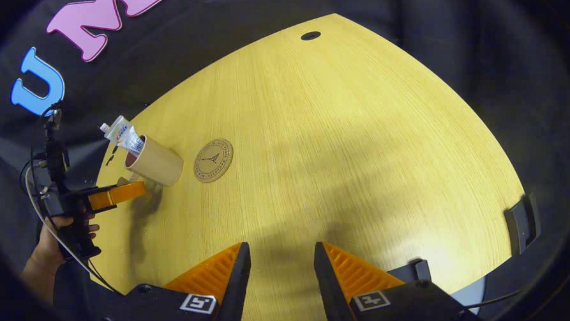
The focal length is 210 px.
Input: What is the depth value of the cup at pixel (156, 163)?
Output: That's 12.6 in.
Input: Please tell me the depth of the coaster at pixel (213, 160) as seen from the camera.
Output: It's about 13.6 in away.
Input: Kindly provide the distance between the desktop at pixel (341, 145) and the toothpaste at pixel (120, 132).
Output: Roughly 14.2 in in a straight line.
